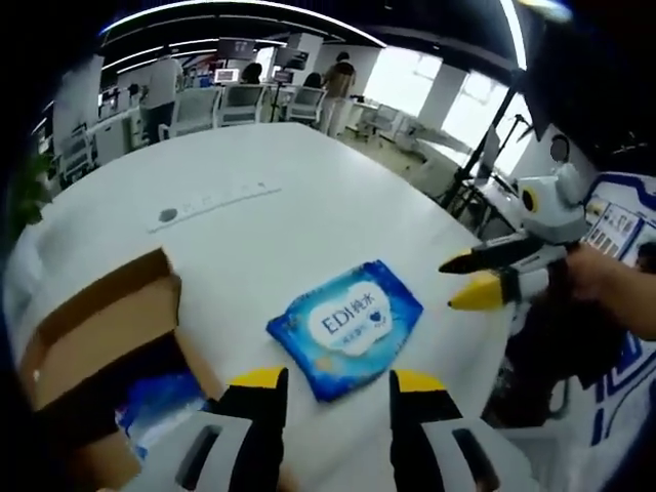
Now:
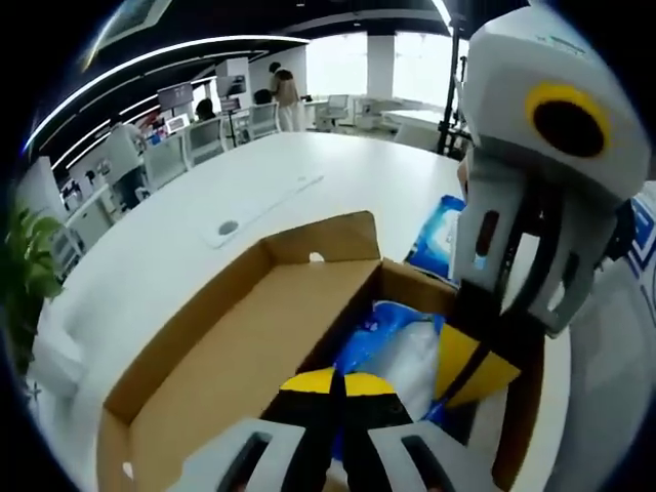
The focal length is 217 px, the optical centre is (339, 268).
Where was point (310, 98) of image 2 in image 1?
[362, 100]
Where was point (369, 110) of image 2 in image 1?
[413, 132]
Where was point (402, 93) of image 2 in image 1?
[450, 130]
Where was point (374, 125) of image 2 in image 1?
[411, 149]
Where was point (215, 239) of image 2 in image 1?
[153, 223]
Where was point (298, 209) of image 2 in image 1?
[229, 219]
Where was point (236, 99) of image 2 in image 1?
[290, 74]
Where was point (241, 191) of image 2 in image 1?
[206, 177]
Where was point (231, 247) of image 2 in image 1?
[158, 236]
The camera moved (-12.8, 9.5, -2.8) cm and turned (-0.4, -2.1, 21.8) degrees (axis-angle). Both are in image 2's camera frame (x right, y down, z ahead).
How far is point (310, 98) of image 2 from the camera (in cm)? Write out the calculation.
In image 1: (362, 100)
Lens distortion: too large to triangulate
Depth by eye ≈ 354.1 cm
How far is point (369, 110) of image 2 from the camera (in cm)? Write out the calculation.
In image 1: (413, 132)
Lens distortion: too large to triangulate
Depth by eye ≈ 364.9 cm
